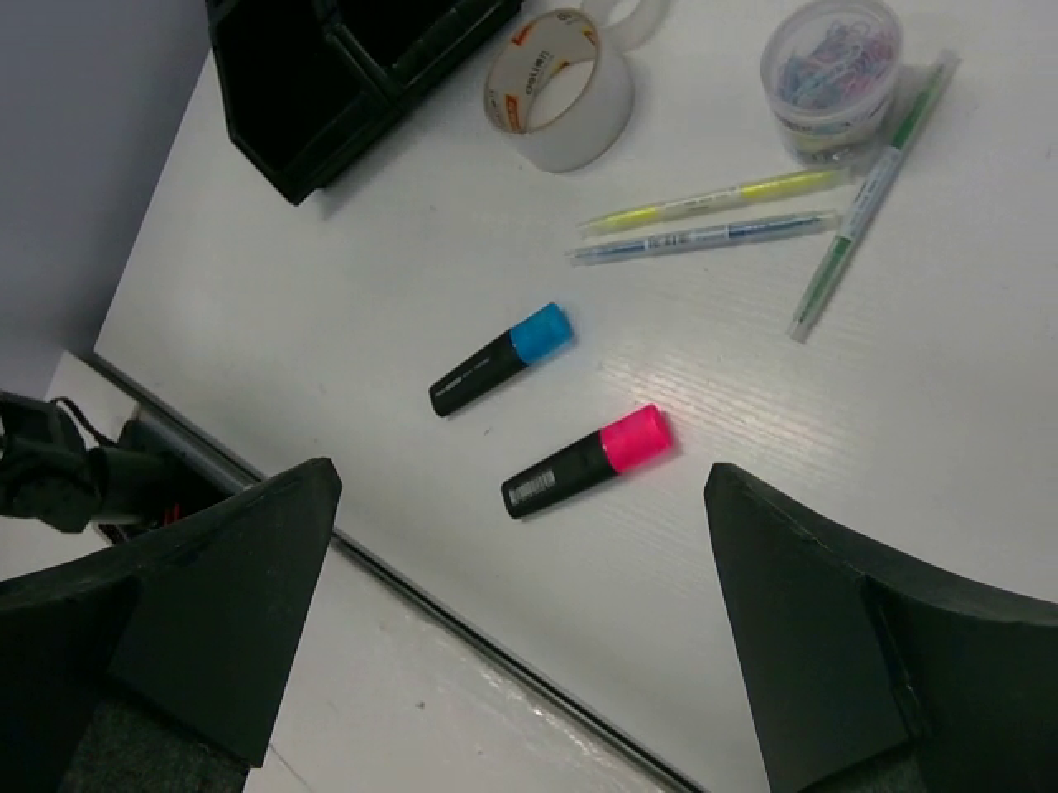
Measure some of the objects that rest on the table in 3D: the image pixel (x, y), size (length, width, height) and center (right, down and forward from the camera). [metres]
blue highlighter: [534, 339], [0.103, 0.024, 0.016], [-0.018, -0.019, 0.402] m

